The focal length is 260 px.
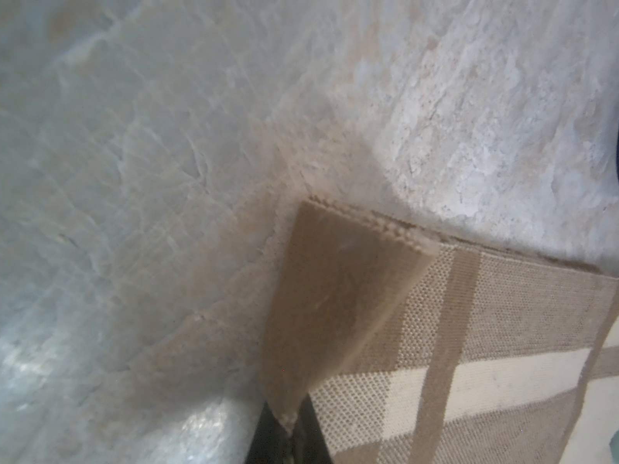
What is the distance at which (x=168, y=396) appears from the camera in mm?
78

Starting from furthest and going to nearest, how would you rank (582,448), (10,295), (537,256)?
(582,448) > (537,256) > (10,295)

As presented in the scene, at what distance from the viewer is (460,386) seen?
0.13 meters

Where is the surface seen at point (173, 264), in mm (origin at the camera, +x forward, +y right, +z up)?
(73, -40, -9)

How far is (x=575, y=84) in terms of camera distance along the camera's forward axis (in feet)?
0.53

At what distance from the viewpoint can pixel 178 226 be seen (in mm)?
72

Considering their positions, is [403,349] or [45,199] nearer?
[45,199]

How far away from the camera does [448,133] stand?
4.71 inches

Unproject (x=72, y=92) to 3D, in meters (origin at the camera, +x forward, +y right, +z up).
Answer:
(0.058, -0.056, 0.031)

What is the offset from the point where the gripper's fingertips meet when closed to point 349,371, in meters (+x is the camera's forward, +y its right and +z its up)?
(0.005, 0.022, 0.004)

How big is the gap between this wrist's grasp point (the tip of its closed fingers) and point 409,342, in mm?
51

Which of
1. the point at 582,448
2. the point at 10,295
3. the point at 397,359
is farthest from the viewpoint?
the point at 582,448

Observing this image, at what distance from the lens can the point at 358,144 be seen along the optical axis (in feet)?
0.32

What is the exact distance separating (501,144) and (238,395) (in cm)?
16.2

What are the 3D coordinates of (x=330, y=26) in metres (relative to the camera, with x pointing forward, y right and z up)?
(0.086, 0.006, 0.062)

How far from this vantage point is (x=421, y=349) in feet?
0.37

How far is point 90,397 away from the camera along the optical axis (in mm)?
67

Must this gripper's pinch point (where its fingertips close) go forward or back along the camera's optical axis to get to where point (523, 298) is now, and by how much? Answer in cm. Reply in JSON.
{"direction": "forward", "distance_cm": 4.7}

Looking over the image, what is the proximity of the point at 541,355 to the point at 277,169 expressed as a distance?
18.7 cm

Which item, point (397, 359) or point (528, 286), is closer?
point (397, 359)

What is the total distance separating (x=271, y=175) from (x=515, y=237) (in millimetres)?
152

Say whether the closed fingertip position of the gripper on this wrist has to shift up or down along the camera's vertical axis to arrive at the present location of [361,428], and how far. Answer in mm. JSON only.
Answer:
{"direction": "down", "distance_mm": 22}

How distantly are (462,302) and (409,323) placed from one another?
2.9 centimetres

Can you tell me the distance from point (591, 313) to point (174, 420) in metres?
0.26

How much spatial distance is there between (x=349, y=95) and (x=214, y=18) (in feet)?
0.15

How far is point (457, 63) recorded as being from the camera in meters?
0.12
